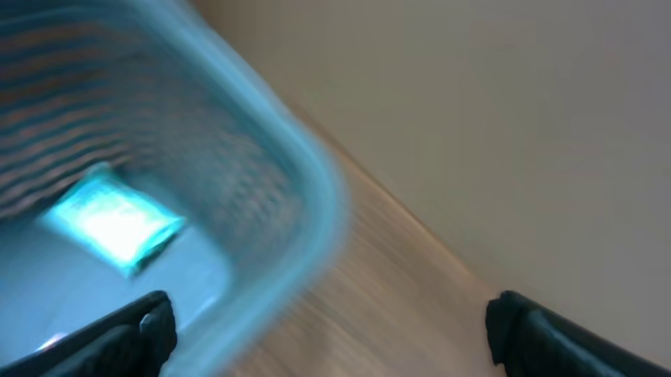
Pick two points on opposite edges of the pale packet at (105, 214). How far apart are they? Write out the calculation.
True size ≈ 11.9 cm
Opposite edges: (69, 190), (159, 251)
Size in the image = sqrt((159 - 69)^2 + (251 - 190)^2) = 109 px
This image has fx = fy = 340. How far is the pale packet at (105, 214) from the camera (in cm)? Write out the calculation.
Distance = focal length * true size / size in the image = 340 * 11.9 / 109 = 37.1 cm
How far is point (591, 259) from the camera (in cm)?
45.7
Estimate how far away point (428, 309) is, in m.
0.546
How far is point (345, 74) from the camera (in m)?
0.537
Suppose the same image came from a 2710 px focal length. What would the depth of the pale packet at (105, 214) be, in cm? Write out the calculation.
Distance = focal length * true size / size in the image = 2710 * 11.9 / 109 = 295.9 cm
